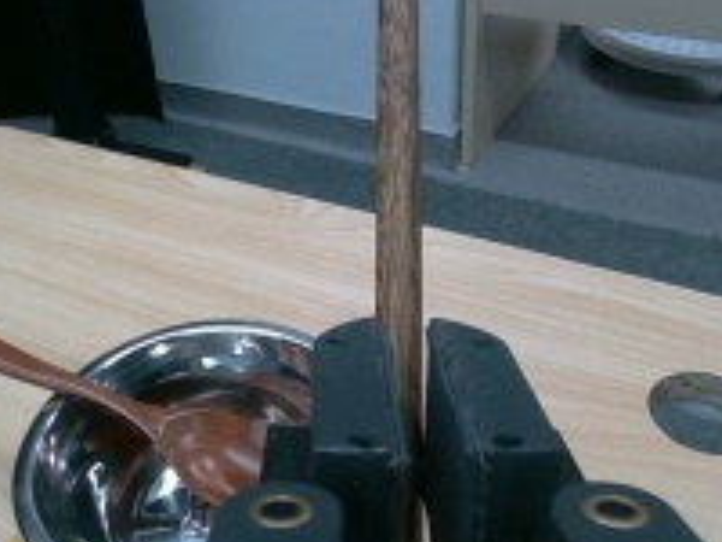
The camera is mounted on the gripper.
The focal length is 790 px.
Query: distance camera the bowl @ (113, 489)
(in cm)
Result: It's 30.3 cm away.
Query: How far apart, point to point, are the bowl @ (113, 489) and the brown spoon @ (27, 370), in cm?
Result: roughly 5.8 cm
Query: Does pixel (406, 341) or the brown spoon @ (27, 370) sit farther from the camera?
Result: The brown spoon @ (27, 370) is the farther one.
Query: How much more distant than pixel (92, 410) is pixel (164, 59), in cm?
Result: Roughly 161.2 cm.
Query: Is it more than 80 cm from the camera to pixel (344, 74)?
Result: Yep
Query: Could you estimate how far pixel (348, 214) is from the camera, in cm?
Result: Maybe 48.9 cm.
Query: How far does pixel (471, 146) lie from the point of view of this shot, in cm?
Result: Roughly 165.0 cm from the viewpoint.
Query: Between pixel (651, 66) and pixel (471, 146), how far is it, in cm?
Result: About 51.8 cm.
